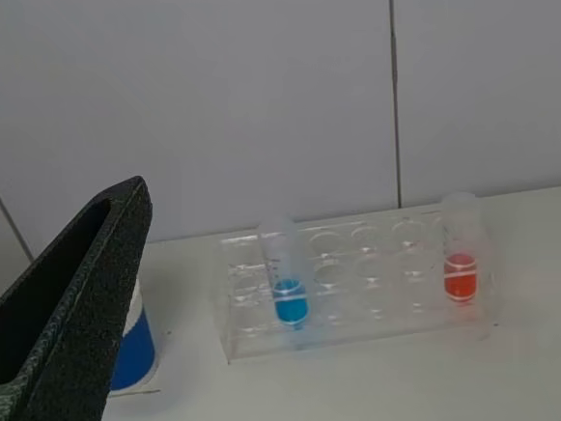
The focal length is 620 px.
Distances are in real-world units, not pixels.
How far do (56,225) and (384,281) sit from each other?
1.190ft

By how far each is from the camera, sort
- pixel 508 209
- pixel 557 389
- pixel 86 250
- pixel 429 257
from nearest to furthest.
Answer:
pixel 86 250, pixel 557 389, pixel 429 257, pixel 508 209

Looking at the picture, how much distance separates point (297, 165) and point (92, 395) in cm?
56.4

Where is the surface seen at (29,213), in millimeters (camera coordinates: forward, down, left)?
(688, 4, 262)

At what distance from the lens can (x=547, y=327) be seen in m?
0.521

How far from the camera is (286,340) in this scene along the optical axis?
560mm

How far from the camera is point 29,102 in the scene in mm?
595

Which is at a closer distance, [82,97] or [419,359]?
[419,359]

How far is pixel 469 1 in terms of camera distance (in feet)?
1.770

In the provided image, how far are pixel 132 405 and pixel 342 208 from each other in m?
0.293

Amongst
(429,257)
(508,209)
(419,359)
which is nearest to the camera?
(419,359)

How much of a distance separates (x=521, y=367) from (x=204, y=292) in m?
0.308

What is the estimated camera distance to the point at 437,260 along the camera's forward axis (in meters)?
0.574

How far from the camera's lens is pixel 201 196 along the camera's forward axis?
0.674m

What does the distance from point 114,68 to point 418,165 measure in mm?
317

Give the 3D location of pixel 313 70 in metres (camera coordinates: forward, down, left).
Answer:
(0.579, -0.130, -0.032)

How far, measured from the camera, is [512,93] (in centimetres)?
60.4

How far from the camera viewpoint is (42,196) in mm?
671

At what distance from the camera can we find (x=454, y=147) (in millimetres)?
643

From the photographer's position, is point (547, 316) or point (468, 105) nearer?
point (547, 316)

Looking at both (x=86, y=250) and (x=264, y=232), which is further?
(x=264, y=232)

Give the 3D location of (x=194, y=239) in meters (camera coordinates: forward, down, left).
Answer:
(0.697, 0.032, 0.092)

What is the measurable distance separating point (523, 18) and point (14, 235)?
0.573 metres
